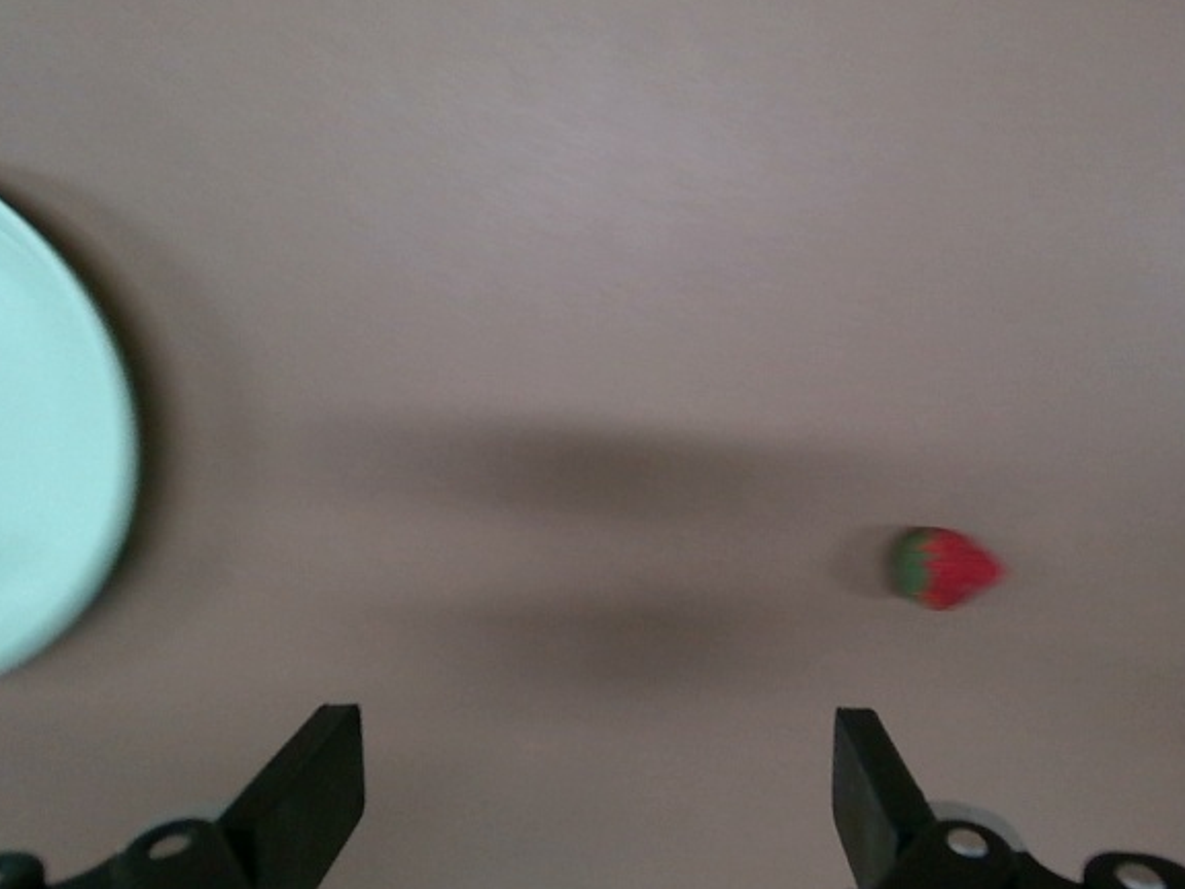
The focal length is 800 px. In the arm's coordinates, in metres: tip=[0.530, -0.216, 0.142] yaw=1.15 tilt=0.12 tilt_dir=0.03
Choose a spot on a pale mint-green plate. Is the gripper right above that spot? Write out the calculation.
Pale mint-green plate: at (60, 414)
Where the gripper would land: (603, 509)
Offset right in the picture: about -0.196 m
Offset up in the picture: about 0.045 m
Picture right, in the arm's axes = (cos(yaw), sin(yaw)) = (cos(1.15), sin(1.15)) = (0.408, 0.913)
Picture up, in the arm's axes = (-sin(yaw), cos(yaw)) = (-0.913, 0.408)
Move = offset right * picture right + offset up * picture up = -0.196 * (0.408, 0.913) + 0.045 * (-0.913, 0.408) = (-0.121, -0.161) m
Target = tip + move = (0.530, -0.216) + (-0.121, -0.161) = (0.409, -0.377) m
Distance to move = sqrt((-0.121)^2 + (-0.161)^2) = 0.201 m
Lined up (within 0.02 m)? 0.201 >= 0.02, so no
